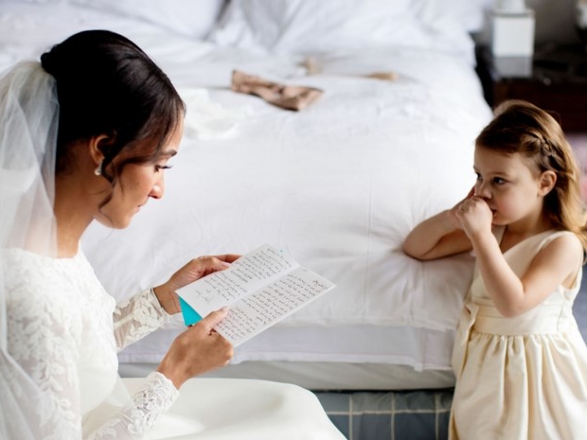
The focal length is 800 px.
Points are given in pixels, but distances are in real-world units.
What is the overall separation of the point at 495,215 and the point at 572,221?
15cm

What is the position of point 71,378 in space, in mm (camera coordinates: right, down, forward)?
(-309, 220, 1112)

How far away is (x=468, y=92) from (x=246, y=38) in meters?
0.97

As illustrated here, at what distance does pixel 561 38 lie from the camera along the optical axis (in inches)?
136

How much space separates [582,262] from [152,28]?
2.04 meters

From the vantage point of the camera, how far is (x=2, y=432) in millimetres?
1114

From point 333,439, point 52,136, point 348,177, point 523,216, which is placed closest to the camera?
point 52,136

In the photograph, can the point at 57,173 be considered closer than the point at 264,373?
Yes

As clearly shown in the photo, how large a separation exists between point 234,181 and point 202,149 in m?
0.24

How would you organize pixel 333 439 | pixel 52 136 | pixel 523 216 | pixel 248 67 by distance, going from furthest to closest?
pixel 248 67 > pixel 523 216 > pixel 333 439 > pixel 52 136

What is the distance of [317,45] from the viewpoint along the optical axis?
122 inches

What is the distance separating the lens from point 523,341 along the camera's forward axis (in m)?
1.58

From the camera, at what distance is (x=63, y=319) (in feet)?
3.63

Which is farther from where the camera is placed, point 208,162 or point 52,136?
point 208,162

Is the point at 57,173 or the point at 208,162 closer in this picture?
the point at 57,173

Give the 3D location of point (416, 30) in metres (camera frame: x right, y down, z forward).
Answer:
(0.48, -0.74, 3.15)

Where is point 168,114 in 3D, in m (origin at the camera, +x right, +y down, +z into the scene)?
(-0.18, -0.15, 1.15)

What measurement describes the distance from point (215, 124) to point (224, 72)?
569 millimetres

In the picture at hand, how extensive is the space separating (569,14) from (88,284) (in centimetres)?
279

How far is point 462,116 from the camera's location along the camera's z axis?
2390 mm

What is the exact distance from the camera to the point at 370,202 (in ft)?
5.98

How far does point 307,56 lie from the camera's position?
10.1 feet

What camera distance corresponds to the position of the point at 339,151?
2061 millimetres
